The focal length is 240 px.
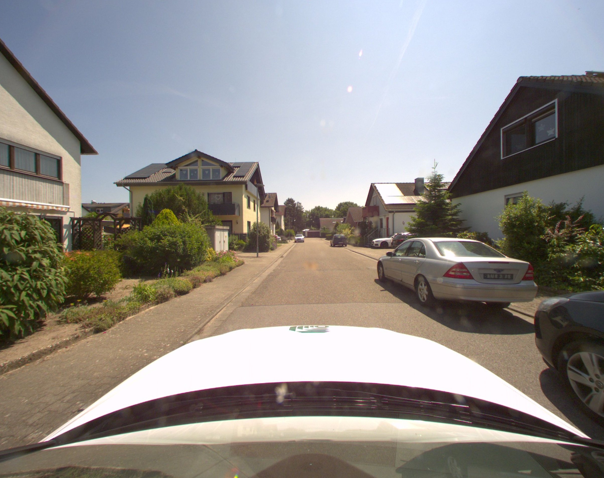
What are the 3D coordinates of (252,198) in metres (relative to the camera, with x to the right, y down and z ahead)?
(-5.86, -4.74, 28.79)

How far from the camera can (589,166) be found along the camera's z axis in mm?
7186

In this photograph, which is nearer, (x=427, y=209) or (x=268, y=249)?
(x=427, y=209)

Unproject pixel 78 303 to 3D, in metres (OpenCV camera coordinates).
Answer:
(-3.97, 1.12, 4.44)

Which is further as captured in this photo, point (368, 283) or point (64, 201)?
point (64, 201)

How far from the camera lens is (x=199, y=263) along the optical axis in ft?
32.3

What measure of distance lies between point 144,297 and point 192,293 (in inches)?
55.2

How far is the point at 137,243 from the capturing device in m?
9.95

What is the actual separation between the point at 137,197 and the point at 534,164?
2946 cm

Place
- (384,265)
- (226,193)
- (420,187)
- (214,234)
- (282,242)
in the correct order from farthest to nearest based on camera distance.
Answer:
(282,242) > (420,187) > (226,193) > (214,234) > (384,265)

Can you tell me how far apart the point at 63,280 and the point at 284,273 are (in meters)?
6.41

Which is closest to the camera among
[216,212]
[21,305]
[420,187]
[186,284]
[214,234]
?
[21,305]

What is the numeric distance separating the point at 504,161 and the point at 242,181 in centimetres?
1960

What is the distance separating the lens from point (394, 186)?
2810 centimetres

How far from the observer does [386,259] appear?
23.6 ft

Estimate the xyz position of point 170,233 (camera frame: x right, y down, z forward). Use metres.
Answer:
(-4.65, -0.19, 8.72)

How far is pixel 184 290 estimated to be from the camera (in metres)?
6.53

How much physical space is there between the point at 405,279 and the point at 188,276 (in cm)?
640

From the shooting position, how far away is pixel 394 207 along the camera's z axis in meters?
24.5

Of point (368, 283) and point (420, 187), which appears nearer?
point (368, 283)

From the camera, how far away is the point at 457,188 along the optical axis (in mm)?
13511

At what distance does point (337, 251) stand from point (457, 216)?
9.08 meters

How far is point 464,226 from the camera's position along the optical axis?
13.1m
